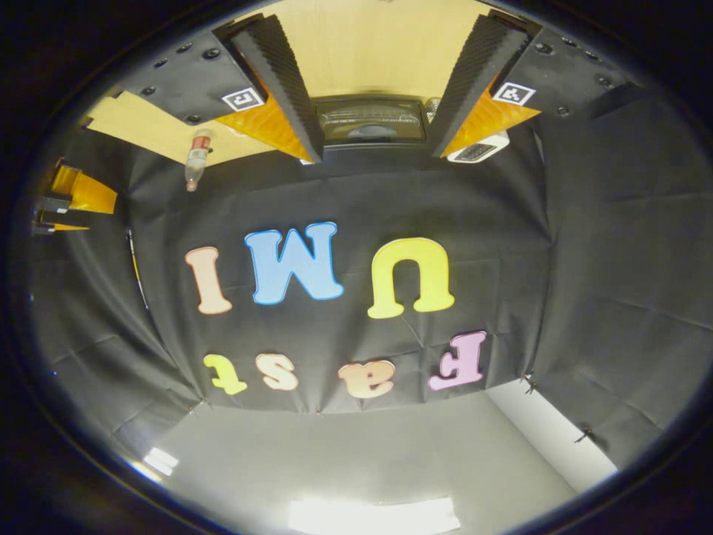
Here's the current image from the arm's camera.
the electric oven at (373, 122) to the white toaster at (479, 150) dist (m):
0.332
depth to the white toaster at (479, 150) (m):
0.555
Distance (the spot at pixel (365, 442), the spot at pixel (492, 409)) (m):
1.465
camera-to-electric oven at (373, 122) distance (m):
0.490
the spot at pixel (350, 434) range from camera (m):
1.832
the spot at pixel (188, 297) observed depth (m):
0.920
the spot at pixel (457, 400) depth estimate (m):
2.154
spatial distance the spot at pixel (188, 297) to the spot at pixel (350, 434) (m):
2.082
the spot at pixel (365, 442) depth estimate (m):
1.723
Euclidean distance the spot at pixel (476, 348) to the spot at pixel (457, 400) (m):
1.834
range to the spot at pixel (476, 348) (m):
0.987
